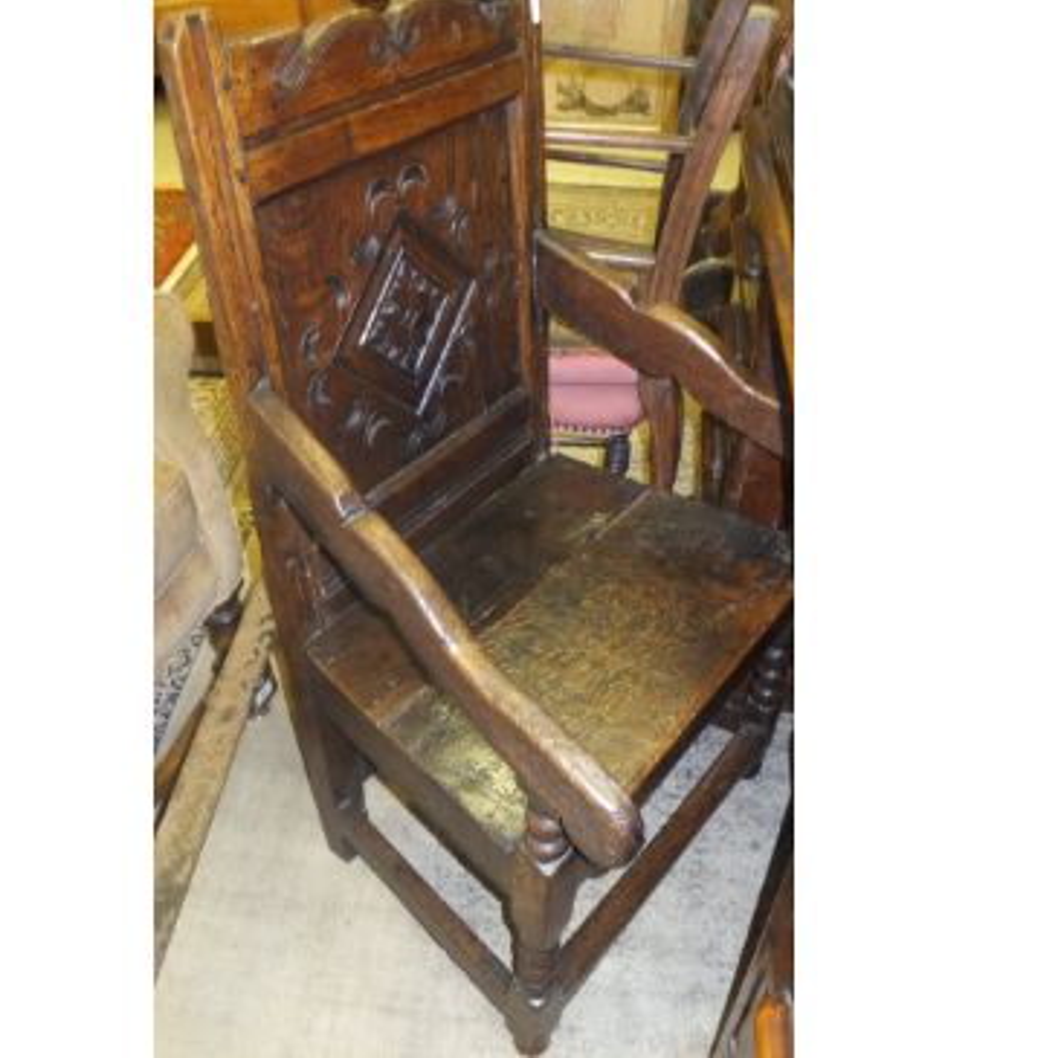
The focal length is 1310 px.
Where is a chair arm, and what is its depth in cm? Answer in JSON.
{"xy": [442, 633], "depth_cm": 115.6}
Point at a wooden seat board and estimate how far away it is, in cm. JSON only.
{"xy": [572, 627], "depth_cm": 145.1}
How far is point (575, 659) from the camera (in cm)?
141.2
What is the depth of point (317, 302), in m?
1.270
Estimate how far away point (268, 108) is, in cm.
114.0
